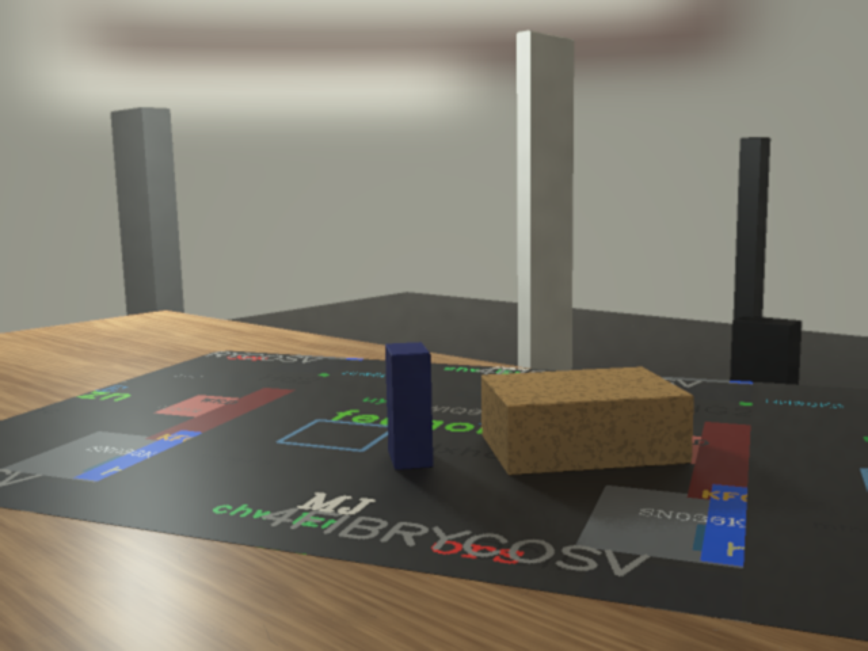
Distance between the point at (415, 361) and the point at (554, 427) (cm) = 9.1
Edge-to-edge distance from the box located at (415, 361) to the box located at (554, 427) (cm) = 4.2
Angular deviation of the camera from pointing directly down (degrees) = 80
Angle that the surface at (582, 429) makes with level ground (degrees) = 90
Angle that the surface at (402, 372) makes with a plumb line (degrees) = 0
